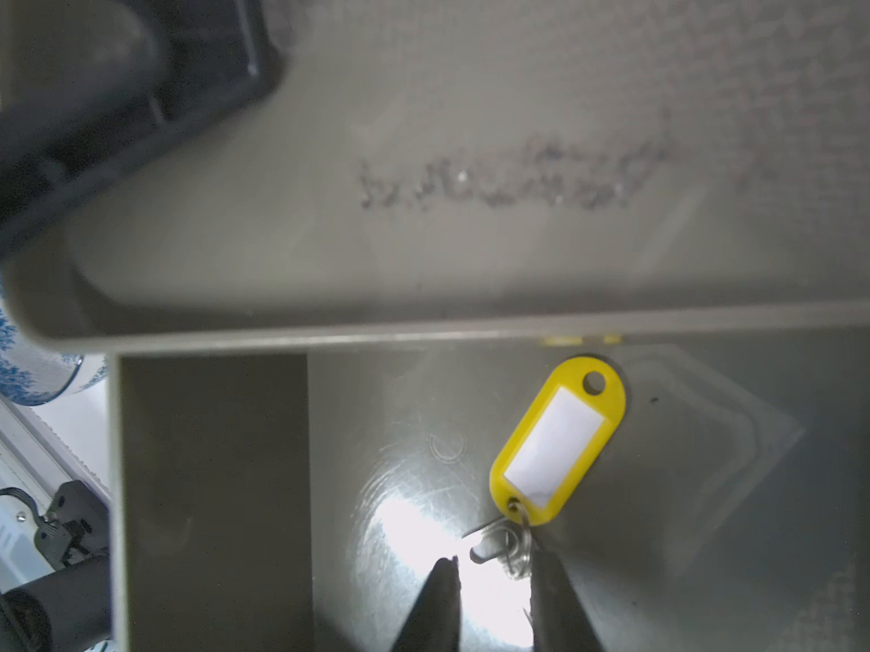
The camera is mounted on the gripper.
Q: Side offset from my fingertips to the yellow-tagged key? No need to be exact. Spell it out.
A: Three centimetres right.
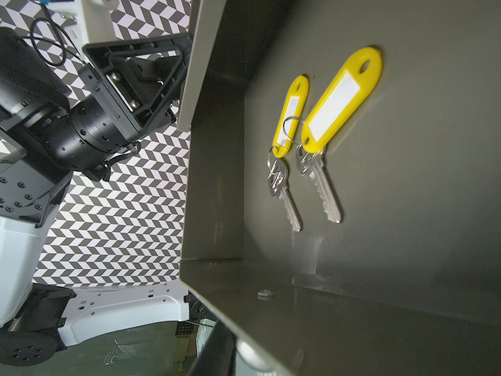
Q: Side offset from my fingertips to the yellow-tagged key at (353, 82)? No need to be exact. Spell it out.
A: Four centimetres right.
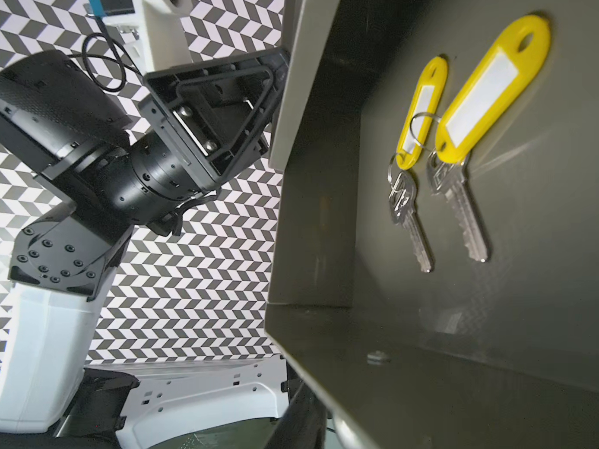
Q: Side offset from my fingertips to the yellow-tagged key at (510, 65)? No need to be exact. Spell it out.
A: Five centimetres right.
